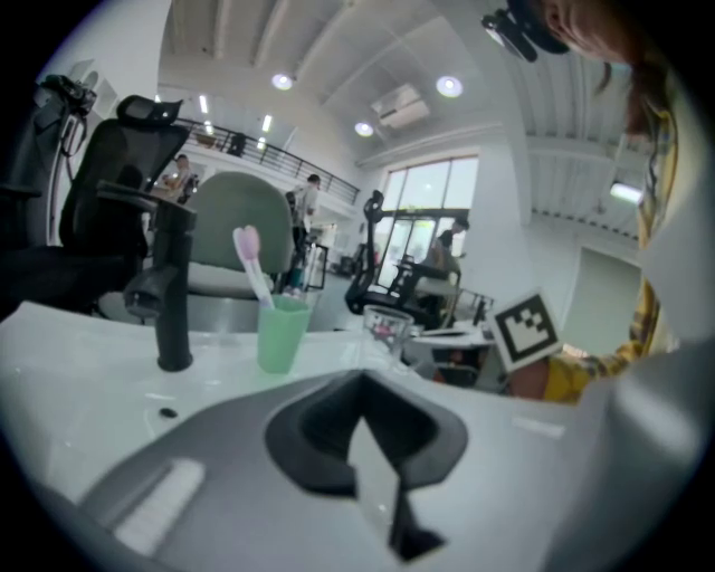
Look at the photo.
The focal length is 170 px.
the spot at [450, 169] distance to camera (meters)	3.9
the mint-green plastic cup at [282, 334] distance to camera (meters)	0.2
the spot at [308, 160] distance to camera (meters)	4.6
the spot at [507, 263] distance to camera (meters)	2.7
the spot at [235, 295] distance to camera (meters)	0.6
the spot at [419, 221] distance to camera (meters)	4.5
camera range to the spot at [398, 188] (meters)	5.2
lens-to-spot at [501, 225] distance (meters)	2.8
